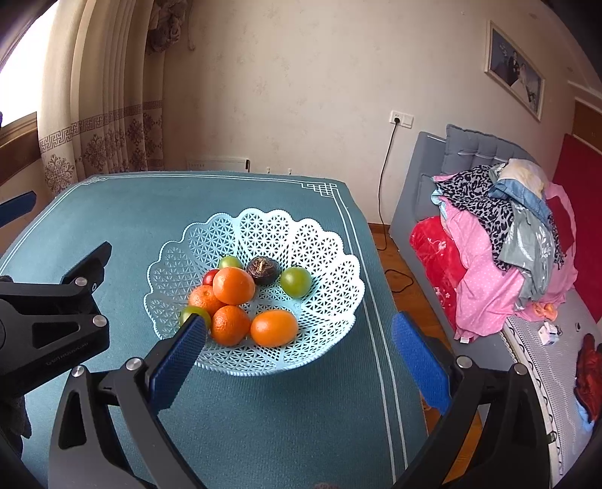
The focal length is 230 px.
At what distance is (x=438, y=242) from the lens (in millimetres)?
1196

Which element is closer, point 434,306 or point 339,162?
point 434,306

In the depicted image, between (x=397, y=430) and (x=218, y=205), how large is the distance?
434 mm

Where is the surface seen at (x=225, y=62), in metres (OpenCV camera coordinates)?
(-0.425, -1.087, 0.975)

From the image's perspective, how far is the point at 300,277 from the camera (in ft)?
0.81

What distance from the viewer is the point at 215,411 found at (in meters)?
0.15

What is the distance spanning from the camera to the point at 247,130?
126.7cm

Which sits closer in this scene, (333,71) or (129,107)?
(129,107)

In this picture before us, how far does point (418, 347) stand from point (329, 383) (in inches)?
5.53

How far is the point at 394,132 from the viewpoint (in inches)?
52.10

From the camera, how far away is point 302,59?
1015 mm

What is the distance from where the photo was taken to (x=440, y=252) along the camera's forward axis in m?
1.15

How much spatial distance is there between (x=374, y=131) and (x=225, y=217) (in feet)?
4.58

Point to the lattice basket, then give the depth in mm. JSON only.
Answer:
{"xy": [320, 241], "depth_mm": 279}

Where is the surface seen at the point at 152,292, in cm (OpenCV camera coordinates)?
(-13.9, 4.3, 18.7)

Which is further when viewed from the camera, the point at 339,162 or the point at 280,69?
the point at 339,162

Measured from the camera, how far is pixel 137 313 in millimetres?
213

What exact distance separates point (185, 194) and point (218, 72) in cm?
111.6
